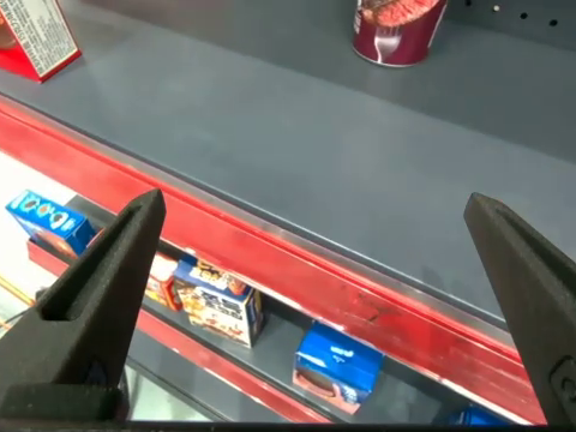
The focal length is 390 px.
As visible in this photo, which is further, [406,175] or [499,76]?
[499,76]

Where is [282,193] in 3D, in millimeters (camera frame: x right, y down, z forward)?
(-4, -15, 271)

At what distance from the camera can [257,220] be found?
0.265 metres

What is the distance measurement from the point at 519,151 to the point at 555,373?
0.276 m

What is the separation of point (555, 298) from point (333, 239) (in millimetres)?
172

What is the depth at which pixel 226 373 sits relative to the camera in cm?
59.5

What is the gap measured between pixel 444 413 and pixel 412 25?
49.8cm

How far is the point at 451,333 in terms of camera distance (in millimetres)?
236

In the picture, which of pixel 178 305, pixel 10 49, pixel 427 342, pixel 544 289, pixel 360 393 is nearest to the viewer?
pixel 544 289

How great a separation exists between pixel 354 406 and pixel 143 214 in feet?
1.494

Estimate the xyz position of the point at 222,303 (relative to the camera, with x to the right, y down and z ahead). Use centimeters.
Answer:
(-8.7, 11.4, 51.1)

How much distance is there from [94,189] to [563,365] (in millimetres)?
324

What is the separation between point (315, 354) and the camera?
461 millimetres

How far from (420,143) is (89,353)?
0.942 feet

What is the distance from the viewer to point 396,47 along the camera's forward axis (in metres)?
0.344

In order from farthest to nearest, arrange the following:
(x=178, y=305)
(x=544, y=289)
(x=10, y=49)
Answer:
(x=178, y=305) > (x=10, y=49) > (x=544, y=289)

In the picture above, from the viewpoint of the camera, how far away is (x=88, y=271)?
90mm

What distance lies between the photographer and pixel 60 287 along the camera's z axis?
0.083 metres

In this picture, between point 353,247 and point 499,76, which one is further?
point 499,76

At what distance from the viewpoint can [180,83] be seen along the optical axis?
1.094 feet

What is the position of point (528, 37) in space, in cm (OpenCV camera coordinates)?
(23.8, -17.7, 38.5)

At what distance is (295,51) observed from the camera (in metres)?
0.372

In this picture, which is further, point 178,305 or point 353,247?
point 178,305
